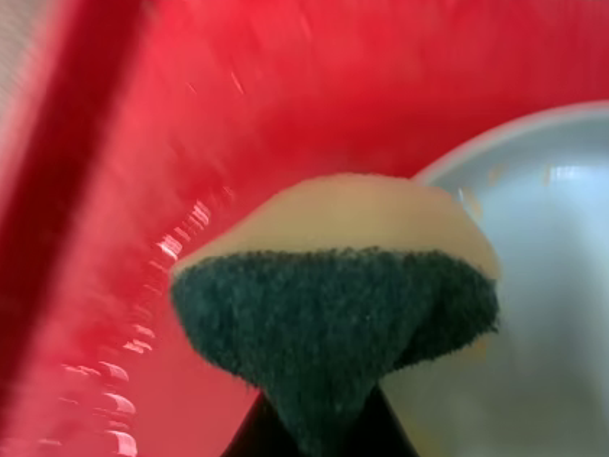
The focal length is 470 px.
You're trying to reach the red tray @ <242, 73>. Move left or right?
Should be left.
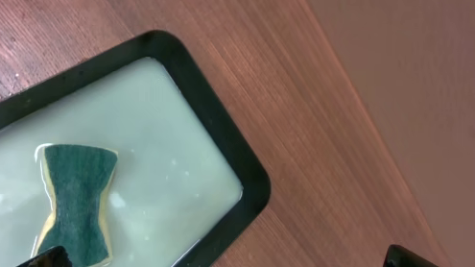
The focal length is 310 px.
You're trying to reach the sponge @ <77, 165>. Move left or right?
Should be left.
